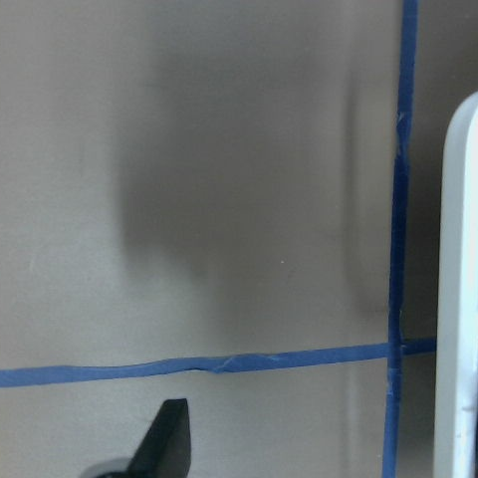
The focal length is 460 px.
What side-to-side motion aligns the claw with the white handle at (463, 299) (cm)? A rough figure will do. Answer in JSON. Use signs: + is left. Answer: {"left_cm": -5}
